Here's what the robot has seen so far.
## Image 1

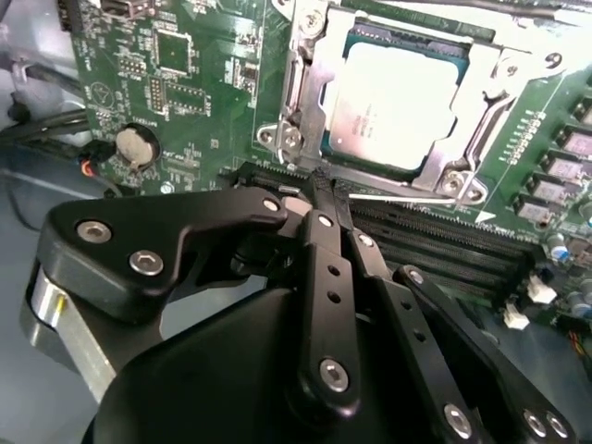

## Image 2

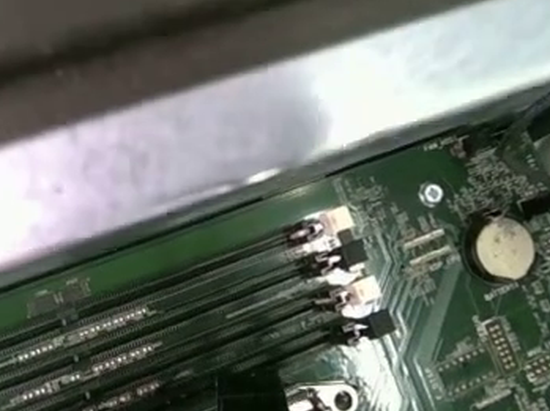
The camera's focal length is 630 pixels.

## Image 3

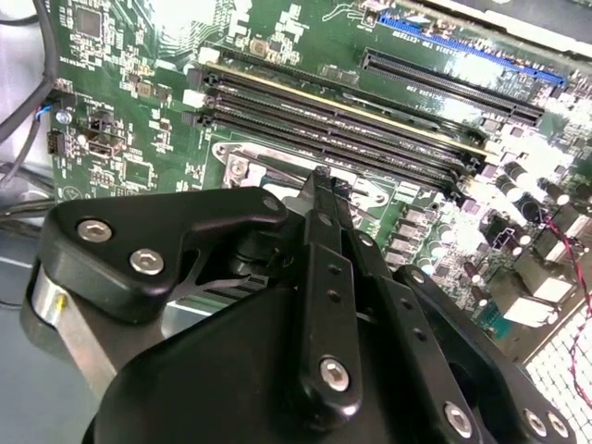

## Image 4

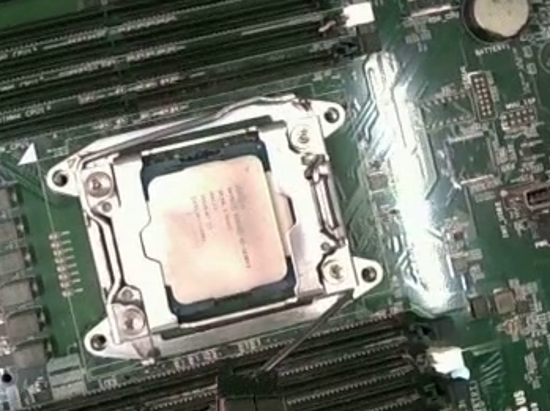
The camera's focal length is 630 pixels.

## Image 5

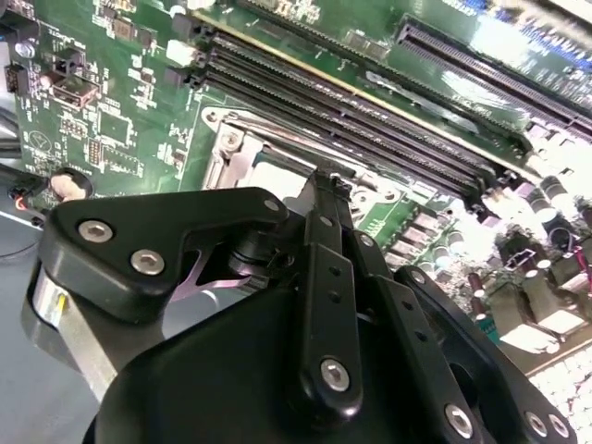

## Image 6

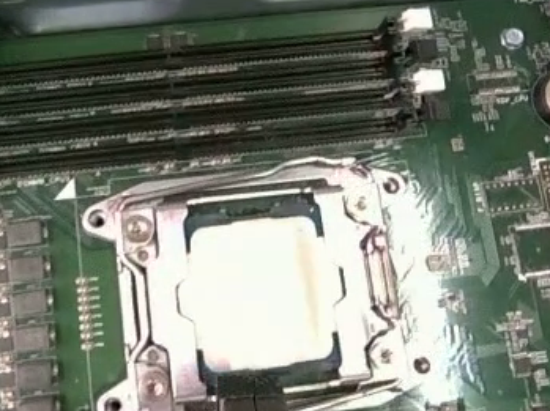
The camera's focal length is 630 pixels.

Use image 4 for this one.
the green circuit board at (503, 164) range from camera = 23 cm
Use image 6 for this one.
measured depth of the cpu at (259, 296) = 19 cm
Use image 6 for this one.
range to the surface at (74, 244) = 19 cm
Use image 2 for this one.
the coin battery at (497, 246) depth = 20 cm
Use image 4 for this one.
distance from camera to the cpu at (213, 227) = 20 cm
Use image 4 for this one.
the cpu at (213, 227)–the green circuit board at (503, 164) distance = 11 cm
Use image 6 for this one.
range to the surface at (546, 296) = 21 cm
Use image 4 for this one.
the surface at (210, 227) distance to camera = 20 cm
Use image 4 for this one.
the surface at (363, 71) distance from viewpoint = 22 cm
